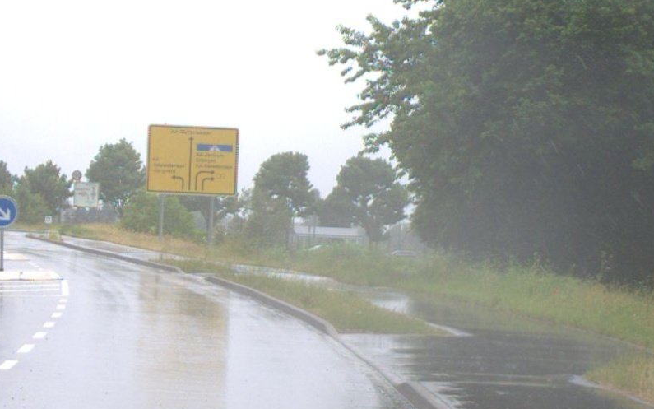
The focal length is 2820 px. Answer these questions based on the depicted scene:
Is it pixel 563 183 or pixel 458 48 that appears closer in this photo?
pixel 458 48

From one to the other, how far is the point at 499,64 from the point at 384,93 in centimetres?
597

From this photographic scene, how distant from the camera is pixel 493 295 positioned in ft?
179

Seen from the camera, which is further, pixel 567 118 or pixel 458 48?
pixel 458 48

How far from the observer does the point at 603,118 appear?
64682 mm

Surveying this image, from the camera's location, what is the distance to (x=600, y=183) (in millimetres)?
74298

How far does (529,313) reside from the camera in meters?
49.7

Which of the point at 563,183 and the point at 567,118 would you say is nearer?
the point at 567,118

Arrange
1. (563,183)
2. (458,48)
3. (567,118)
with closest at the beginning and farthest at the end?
(567,118)
(458,48)
(563,183)

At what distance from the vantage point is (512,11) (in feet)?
212

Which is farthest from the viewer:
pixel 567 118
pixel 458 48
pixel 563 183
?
pixel 563 183

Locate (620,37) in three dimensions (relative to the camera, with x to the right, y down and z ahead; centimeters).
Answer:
(665, -375, 6406)

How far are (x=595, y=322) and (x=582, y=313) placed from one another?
6.12ft

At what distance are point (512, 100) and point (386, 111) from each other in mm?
5500

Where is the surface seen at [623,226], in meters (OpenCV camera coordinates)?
(7.51, 0.55, 71.61)

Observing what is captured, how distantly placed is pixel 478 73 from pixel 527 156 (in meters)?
8.40

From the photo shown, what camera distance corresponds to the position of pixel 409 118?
71078 mm

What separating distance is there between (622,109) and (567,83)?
1456 mm

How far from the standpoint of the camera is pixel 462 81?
221 feet

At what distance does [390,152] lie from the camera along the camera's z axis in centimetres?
6670

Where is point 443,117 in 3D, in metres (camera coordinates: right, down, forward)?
(2.73, -2.02, 65.96)

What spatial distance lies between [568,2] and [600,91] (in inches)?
101

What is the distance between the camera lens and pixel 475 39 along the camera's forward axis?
6617cm
